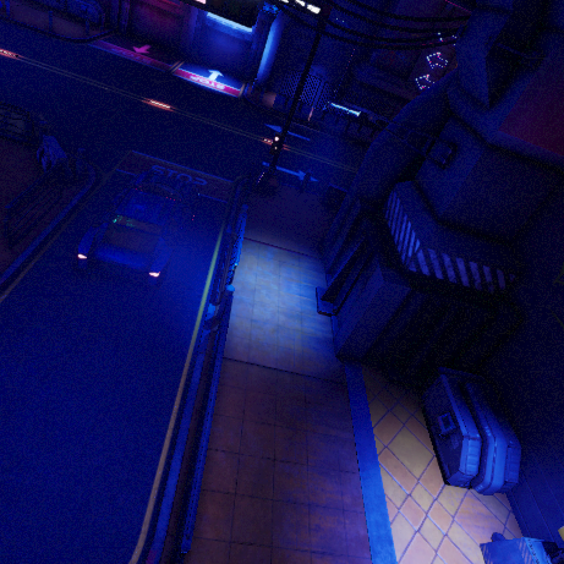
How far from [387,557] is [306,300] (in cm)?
628

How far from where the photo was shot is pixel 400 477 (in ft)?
28.6

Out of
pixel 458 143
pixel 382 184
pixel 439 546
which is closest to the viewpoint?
pixel 439 546

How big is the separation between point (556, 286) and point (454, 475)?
477 cm

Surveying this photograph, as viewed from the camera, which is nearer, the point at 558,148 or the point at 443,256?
the point at 558,148

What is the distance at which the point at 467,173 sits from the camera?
26.6ft

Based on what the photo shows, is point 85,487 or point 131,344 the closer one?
point 85,487

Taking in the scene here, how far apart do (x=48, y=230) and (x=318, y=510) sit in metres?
9.31

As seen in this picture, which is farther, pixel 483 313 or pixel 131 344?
pixel 483 313

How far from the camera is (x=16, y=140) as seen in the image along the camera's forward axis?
12881 mm

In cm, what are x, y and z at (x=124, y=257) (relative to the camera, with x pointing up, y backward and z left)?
(61, -907, 360)

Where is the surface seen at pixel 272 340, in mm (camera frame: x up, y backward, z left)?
(-1447, -10302, 232)

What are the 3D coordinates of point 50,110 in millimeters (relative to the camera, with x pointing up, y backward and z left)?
(7056, -15608, 9430)

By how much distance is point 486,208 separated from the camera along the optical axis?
340 inches

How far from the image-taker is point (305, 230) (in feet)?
48.7

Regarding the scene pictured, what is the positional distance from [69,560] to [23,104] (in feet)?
52.6

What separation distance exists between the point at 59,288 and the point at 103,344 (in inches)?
78.1

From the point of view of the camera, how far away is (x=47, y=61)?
1910 cm

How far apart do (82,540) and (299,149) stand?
19.2m

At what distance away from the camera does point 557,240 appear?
912cm

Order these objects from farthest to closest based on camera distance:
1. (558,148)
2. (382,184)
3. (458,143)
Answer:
(382,184)
(458,143)
(558,148)

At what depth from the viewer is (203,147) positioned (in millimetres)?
17712

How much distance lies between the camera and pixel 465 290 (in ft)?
31.9
